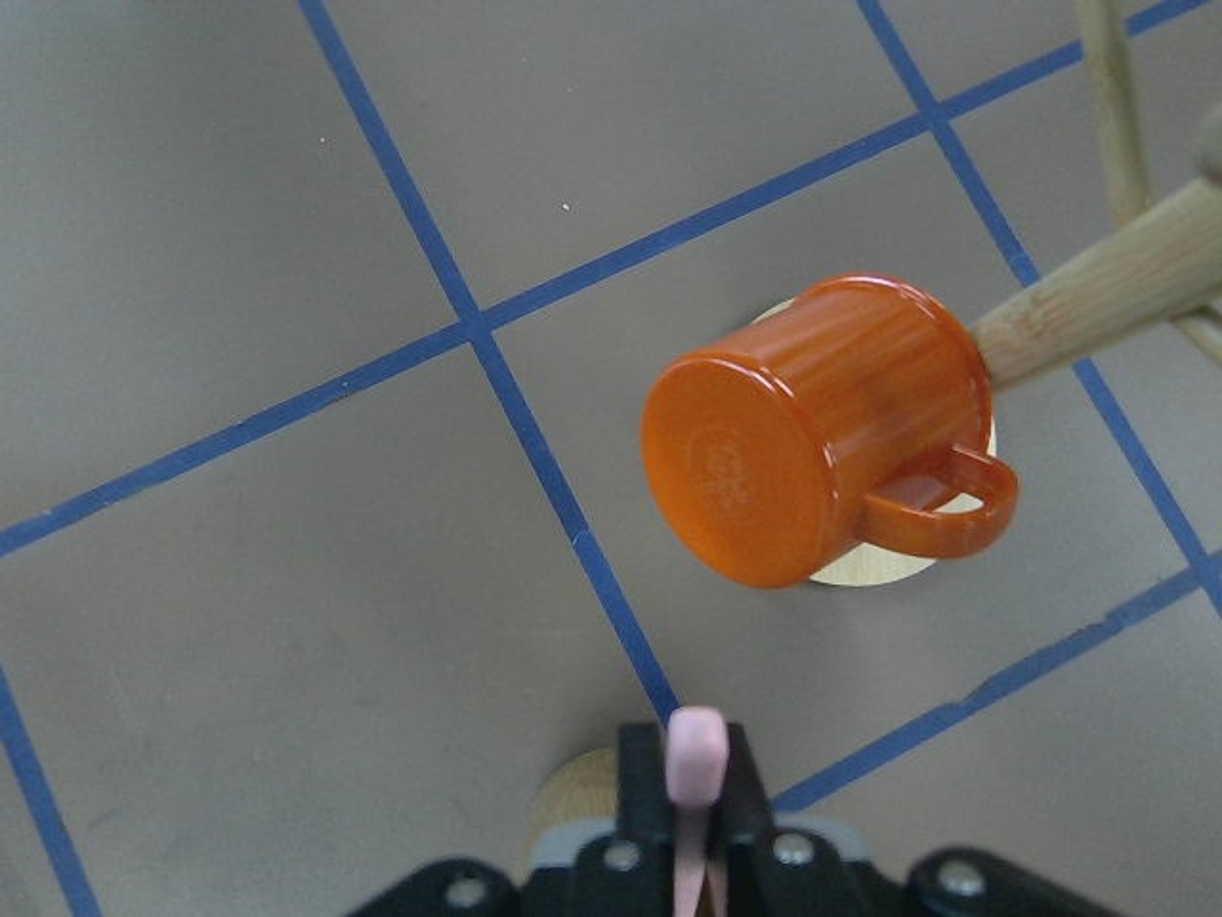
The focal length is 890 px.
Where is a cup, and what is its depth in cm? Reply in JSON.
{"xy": [812, 434], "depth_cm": 20.6}
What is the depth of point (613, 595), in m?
0.370
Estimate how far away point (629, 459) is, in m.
0.379
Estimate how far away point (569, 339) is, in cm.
38.5
